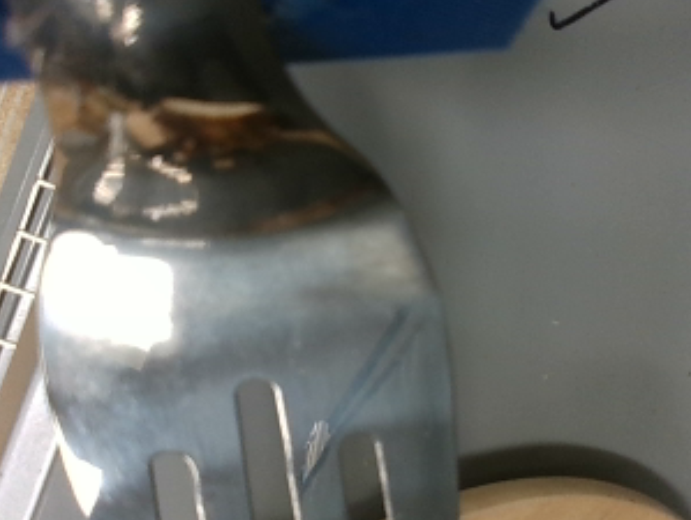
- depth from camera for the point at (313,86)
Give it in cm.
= 13.4
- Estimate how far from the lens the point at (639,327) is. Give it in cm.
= 15.6
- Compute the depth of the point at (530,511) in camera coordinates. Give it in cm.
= 13.7
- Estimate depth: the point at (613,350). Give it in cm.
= 15.5
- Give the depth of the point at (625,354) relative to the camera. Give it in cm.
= 15.6
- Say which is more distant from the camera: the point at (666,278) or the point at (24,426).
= point at (666,278)
